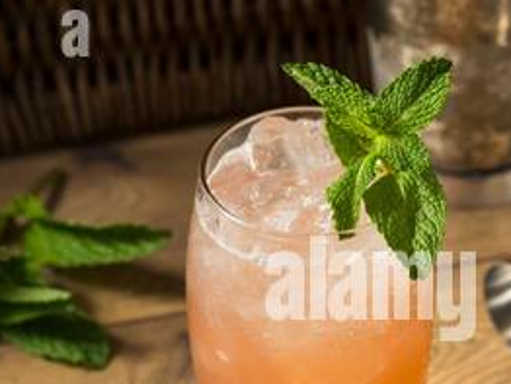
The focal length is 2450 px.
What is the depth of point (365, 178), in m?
0.711
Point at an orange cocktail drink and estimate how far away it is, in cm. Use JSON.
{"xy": [309, 359], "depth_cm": 74.1}
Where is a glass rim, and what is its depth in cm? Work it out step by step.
Position in the image: (231, 211)
Edges: (231, 125), (299, 236)
Apparent size = sqrt((299 - 231)^2 + (236 - 125)^2) = 130 px
True size ≈ 4.0 cm
Depth = focal length * true size / apparent size = 2450 * 4.0 / 130 = 75.4 cm
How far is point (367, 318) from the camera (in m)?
0.738
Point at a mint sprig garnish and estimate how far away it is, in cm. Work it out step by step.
Position in the image: (385, 154)
Edges: (336, 71), (420, 275)
Apparent size = sqrt((420 - 336)^2 + (275 - 71)^2) = 221 px
True size ≈ 6.5 cm
Depth = focal length * true size / apparent size = 2450 * 6.5 / 221 = 72.1 cm
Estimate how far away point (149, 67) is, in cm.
95.5
